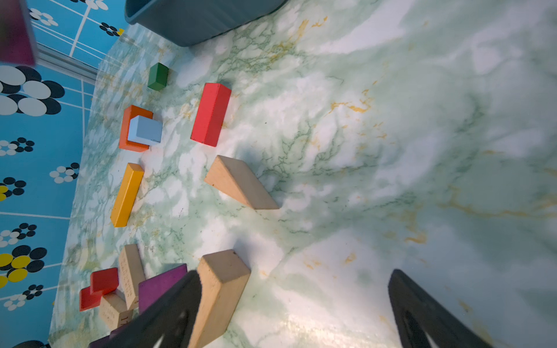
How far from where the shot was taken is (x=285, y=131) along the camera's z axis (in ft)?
0.53

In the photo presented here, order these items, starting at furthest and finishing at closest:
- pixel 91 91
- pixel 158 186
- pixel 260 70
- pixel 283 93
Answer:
1. pixel 91 91
2. pixel 158 186
3. pixel 260 70
4. pixel 283 93

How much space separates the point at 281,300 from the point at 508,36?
0.635ft

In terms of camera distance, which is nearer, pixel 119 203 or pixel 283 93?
pixel 283 93

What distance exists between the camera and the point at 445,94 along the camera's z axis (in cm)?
10.7

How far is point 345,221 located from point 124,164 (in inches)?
15.76

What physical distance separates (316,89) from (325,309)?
0.471 ft

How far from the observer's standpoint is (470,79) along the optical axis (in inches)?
4.01

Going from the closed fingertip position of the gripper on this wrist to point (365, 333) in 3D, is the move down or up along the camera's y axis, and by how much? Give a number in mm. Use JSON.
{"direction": "down", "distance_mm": 35}

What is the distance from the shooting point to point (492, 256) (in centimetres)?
8.8

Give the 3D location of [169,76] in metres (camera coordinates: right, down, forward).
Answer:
(-0.183, -0.134, 0.297)

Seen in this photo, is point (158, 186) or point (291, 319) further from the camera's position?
point (158, 186)

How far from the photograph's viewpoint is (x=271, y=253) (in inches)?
5.90

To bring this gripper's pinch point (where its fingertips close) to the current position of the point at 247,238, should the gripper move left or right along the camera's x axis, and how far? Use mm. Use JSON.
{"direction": "left", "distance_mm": 36}

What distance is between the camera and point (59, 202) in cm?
54.6

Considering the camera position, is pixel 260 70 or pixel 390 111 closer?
pixel 390 111

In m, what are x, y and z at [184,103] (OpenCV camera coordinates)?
(-0.138, -0.082, 0.257)

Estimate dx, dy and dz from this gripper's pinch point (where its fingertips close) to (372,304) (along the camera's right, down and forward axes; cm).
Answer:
(4.6, 2.0, 1.4)

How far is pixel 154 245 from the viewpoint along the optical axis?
0.803ft

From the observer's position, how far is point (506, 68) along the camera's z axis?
95 mm

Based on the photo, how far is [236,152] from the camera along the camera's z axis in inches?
7.43

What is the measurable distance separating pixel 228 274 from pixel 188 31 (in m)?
0.25

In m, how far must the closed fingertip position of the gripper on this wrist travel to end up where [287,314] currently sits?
0.06

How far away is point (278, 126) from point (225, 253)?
0.11 meters

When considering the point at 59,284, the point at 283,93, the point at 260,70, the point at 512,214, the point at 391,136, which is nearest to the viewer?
the point at 512,214

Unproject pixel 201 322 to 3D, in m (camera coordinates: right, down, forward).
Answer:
(-0.062, 0.101, 0.138)

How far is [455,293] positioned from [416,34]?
13.5 centimetres
